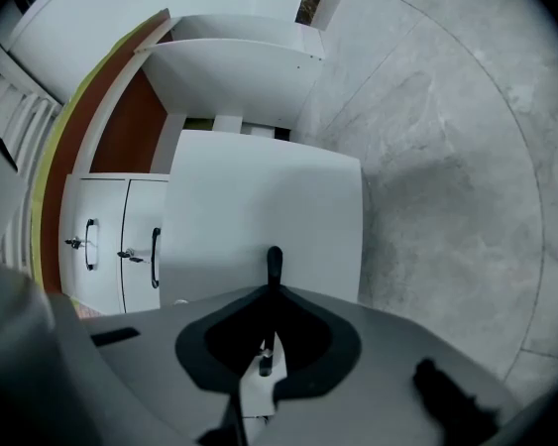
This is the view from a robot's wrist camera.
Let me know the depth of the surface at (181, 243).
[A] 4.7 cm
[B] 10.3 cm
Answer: B
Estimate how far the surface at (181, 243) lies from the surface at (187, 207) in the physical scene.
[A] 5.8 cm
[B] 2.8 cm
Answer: B
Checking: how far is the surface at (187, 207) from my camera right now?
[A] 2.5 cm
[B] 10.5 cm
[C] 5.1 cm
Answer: B
